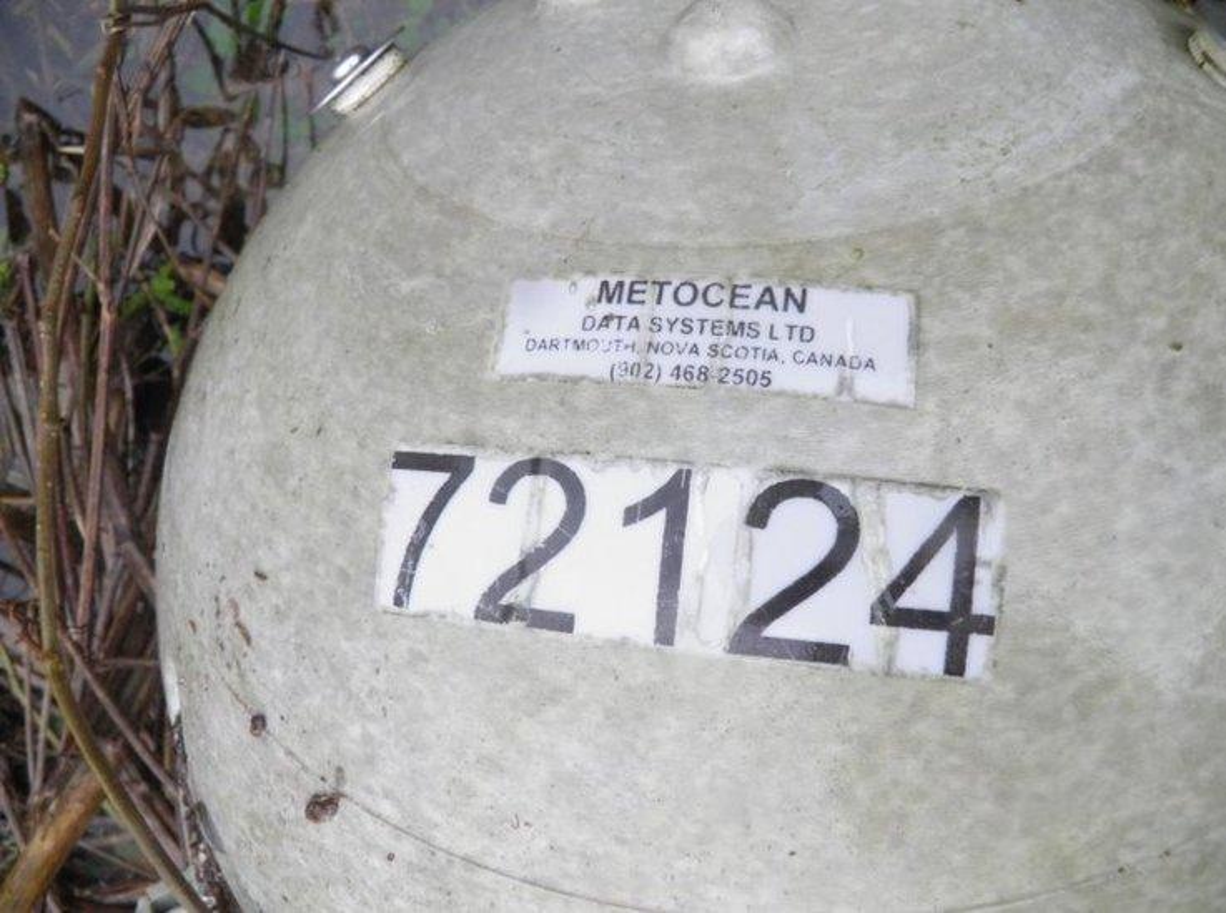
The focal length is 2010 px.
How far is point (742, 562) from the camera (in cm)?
59.5
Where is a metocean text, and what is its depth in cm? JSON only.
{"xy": [704, 295], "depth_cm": 61.4}
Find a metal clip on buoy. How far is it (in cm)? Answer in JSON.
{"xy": [361, 77], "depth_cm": 74.3}
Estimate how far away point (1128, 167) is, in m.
0.631
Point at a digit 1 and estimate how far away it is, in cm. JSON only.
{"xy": [669, 546], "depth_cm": 59.8}
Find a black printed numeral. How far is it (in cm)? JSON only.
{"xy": [805, 581], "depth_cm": 59.3}
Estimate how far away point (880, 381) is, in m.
0.600
